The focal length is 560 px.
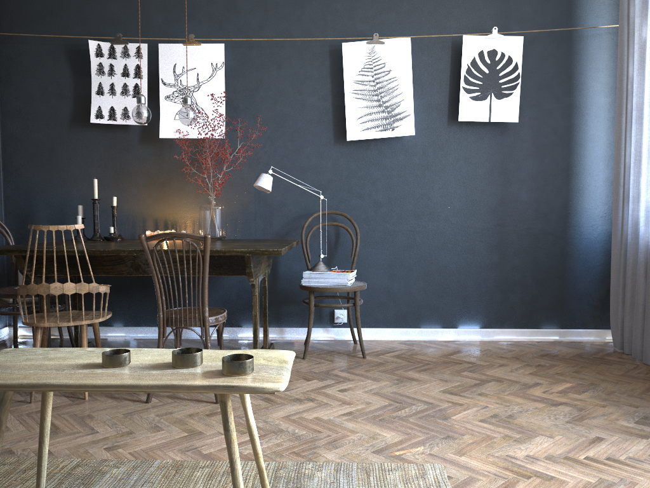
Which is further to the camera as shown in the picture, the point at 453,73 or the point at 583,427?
the point at 453,73

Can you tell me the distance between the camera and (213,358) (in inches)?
54.3

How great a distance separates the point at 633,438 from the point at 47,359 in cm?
216

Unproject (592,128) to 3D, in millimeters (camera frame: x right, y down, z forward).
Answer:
(1852, -860, 3895)

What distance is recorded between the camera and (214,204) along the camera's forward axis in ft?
12.2

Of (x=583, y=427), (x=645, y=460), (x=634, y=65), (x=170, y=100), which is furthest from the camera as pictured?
(x=170, y=100)

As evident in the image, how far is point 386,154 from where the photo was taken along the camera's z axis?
13.0 feet

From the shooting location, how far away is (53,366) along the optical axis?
1.31 m

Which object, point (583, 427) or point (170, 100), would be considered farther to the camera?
point (170, 100)

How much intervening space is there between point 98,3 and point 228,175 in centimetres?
151

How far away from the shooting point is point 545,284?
3.98 meters

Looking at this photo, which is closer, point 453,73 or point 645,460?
point 645,460

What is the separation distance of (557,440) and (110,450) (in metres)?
1.74

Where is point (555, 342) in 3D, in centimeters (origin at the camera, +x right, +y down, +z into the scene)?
(161, 62, 392)

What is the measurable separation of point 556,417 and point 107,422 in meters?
1.96

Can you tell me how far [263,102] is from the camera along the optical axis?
3967 mm

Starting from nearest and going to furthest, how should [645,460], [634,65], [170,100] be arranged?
1. [645,460]
2. [634,65]
3. [170,100]

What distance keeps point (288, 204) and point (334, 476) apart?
2.39m

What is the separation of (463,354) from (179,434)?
1963mm

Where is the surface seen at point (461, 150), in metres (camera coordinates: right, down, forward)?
(0.96, -0.71, 3.94)

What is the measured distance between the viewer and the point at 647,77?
10.9 ft

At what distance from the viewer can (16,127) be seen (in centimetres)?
404

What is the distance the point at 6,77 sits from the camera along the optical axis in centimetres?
402
